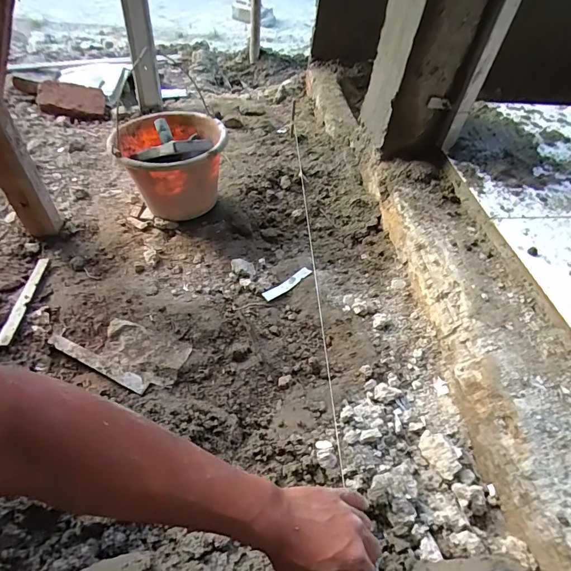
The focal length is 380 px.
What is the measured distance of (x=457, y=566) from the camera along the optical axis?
0.427 meters

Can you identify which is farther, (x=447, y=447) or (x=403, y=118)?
(x=403, y=118)

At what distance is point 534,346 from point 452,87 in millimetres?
554

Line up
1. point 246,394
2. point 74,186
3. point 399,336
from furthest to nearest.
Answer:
point 74,186
point 399,336
point 246,394

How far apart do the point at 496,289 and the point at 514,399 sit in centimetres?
20.4

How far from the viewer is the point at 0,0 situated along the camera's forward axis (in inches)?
20.03

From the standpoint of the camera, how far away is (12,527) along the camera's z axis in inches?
18.43

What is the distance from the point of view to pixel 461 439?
0.583 m

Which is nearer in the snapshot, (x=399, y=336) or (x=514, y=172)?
(x=399, y=336)

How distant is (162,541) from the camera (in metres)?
0.474

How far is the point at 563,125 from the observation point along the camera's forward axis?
1.044 m

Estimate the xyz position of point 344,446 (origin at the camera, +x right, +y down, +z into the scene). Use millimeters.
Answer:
(86, 234, 560)

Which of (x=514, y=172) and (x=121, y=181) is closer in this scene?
(x=514, y=172)

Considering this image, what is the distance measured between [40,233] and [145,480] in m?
0.725

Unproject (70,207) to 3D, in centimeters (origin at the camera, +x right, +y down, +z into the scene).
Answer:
(-49.6, -18.1, 88.7)

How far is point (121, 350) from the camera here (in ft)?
2.130

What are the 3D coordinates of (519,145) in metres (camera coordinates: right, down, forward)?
(0.557, -0.333, 0.915)

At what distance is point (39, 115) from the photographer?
3.898ft

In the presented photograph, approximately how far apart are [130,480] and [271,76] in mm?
1882

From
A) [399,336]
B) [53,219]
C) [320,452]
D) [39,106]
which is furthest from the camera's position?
[39,106]

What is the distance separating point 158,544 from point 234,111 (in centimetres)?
126.0

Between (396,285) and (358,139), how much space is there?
1.525 ft

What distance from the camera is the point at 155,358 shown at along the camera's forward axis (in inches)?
25.30
